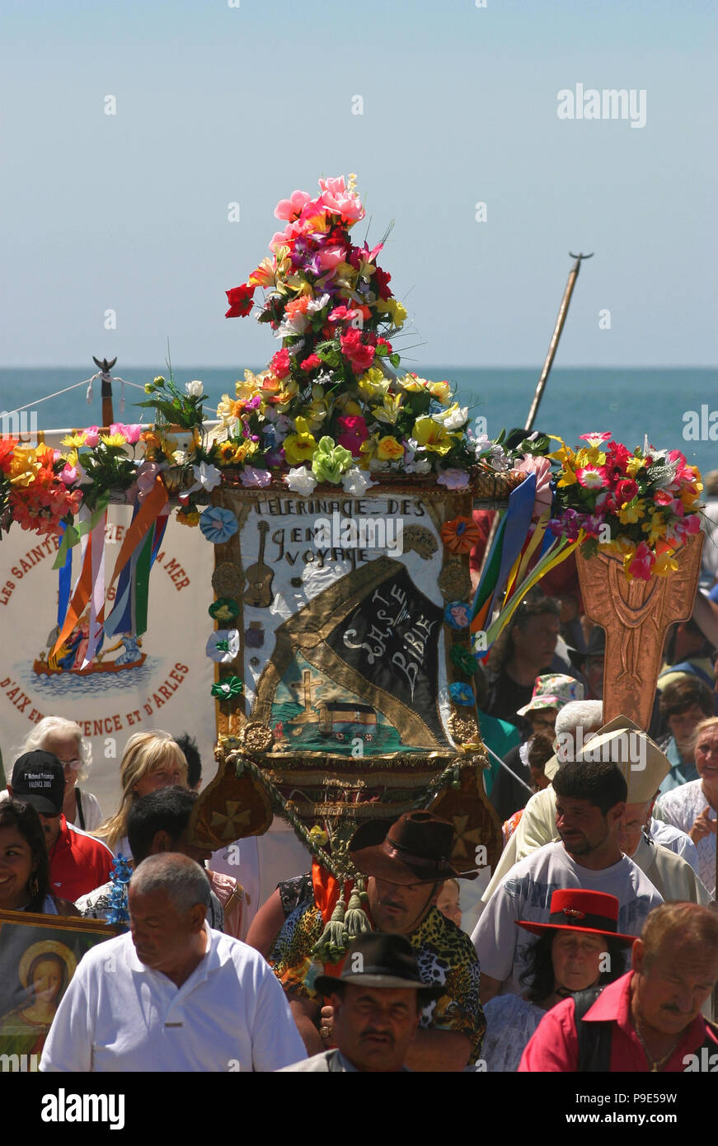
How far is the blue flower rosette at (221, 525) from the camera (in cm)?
1255.5
